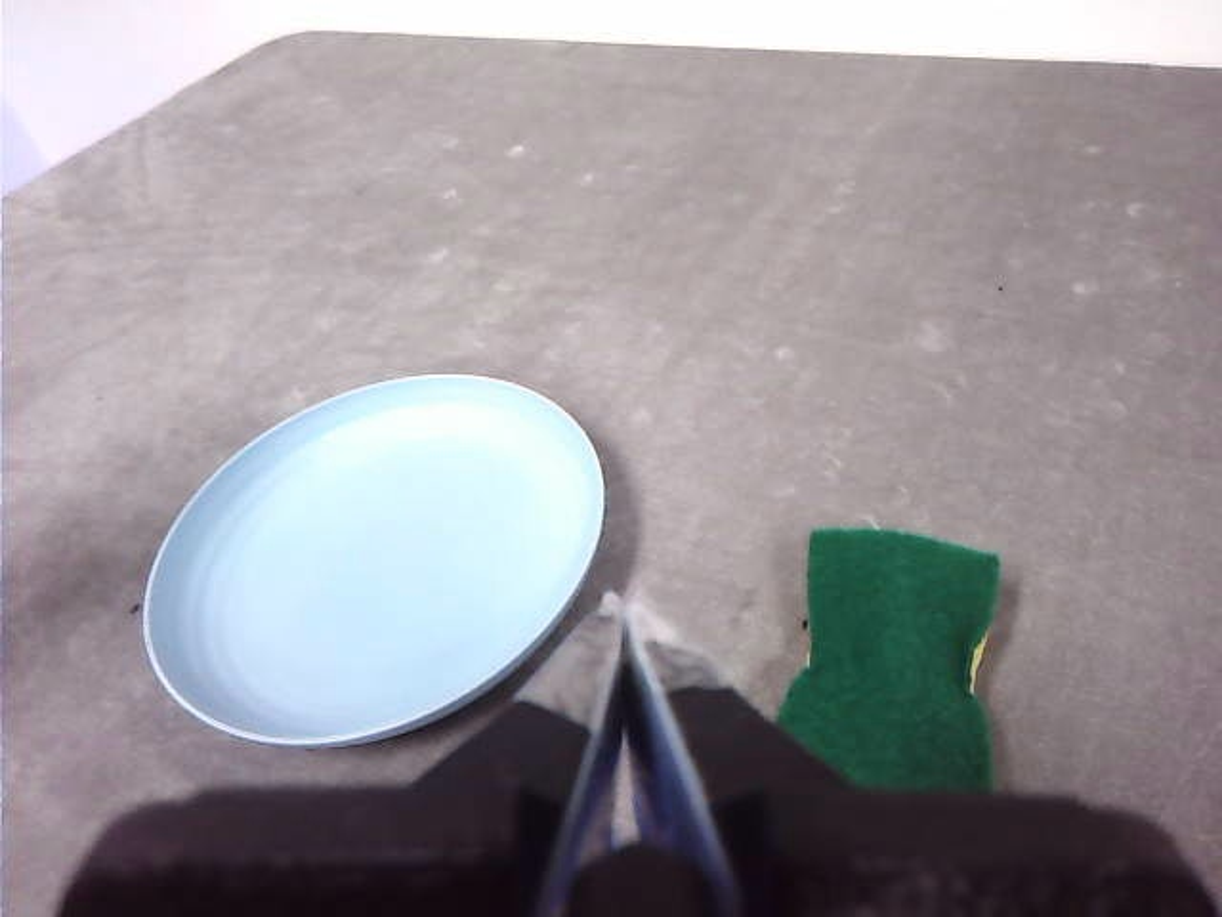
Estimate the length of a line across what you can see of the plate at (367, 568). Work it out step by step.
Physical span ≈ 19.8 cm
Edges: (162, 683), (588, 439)
Span in the image = √((588 − 162)² + (683 − 439)²) = 491 px
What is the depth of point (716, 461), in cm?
40.9
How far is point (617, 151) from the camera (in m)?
0.641
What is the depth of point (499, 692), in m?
0.341
